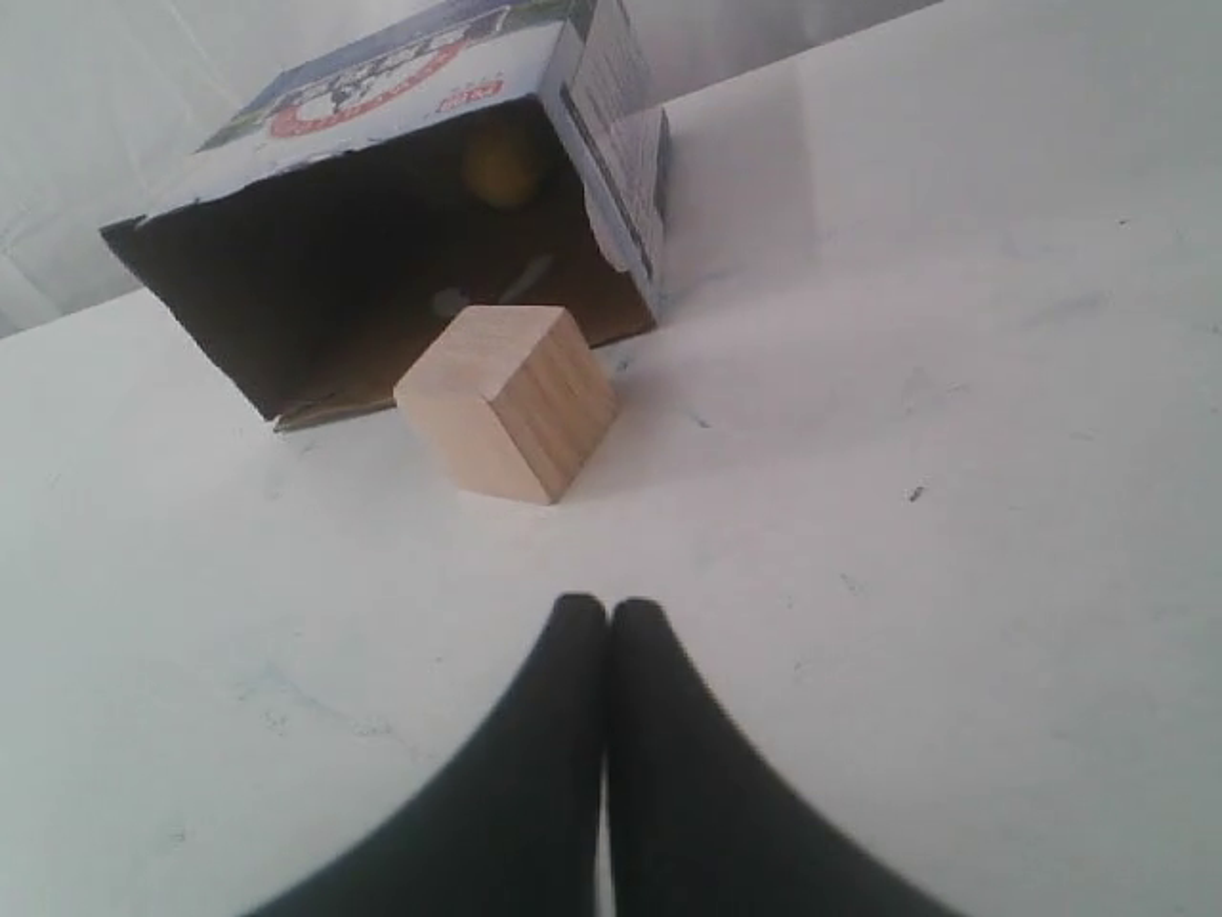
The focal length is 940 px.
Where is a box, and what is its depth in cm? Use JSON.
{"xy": [354, 209], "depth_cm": 62.5}
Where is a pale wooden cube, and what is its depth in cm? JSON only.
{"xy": [510, 400], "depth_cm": 37.1}
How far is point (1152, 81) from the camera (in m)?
0.454
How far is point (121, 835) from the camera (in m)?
0.353
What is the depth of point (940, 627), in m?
0.284
